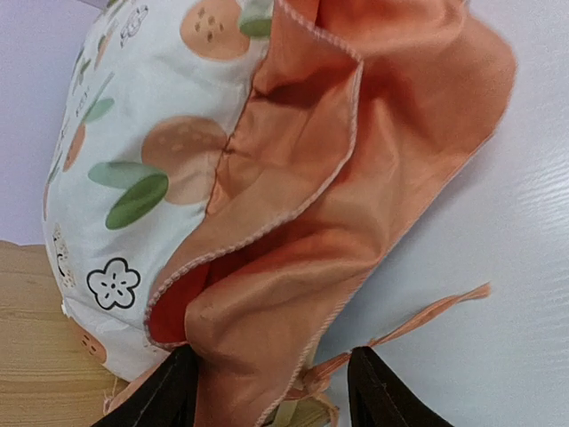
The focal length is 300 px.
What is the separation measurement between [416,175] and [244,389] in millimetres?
108

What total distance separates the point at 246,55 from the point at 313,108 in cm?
3.8

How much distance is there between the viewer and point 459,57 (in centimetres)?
10.0

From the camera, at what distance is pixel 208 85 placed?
11.4 centimetres

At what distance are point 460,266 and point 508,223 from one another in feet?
0.129

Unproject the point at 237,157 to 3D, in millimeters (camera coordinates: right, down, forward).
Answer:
(-16, -21, 123)

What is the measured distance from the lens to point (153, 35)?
0.361 ft

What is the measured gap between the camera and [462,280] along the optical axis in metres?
0.158

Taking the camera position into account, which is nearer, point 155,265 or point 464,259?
point 155,265

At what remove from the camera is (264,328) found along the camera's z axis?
0.090 meters

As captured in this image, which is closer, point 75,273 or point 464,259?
point 75,273

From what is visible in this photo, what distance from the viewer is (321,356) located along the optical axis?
0.713 ft

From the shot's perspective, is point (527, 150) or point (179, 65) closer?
point (179, 65)

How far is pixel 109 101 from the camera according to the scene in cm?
11.8

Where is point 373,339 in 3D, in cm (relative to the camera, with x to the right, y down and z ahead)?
(6.8, 9.1, 19.1)

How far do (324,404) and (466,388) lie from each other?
10.6 centimetres

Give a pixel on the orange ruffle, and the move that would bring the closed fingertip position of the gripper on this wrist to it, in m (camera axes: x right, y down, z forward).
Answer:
[293, 267], offset (0.006, -0.035, -0.002)

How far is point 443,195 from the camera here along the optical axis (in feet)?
0.573
